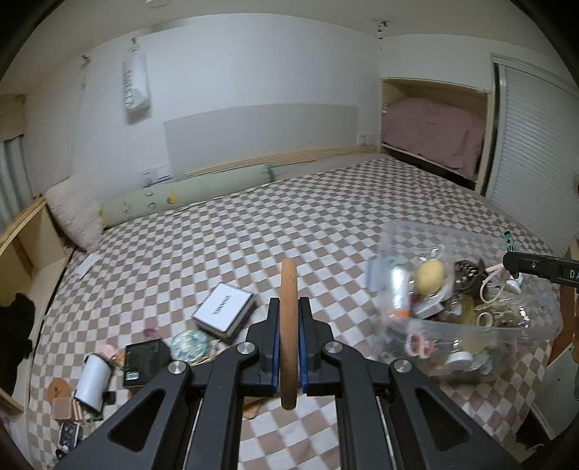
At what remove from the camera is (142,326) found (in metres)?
0.443

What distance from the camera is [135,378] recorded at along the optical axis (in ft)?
0.950

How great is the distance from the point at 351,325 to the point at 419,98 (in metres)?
1.530

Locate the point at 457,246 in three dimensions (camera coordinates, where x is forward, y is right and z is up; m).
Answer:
(0.375, 0.366, 0.004)

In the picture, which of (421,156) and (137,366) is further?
(421,156)

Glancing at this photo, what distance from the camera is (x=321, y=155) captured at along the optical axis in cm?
129.1

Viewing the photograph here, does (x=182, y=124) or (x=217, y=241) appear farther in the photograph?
(x=182, y=124)

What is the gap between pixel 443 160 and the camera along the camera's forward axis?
100.4cm

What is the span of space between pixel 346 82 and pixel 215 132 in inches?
33.97

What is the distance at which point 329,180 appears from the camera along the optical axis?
1082 millimetres

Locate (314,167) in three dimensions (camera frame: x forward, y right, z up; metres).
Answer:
(1.214, 0.159, 0.462)

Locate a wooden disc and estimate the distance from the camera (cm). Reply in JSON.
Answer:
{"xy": [288, 325], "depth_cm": 8.4}

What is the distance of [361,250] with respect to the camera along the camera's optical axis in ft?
2.112

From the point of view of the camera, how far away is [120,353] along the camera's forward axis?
370 mm

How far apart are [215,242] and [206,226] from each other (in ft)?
0.425

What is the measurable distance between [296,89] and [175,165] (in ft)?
2.517

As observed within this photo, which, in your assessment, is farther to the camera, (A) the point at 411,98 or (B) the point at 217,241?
(A) the point at 411,98

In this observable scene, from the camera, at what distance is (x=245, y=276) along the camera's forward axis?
57.9cm

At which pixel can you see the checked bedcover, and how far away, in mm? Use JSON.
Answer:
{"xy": [253, 224], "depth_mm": 793}
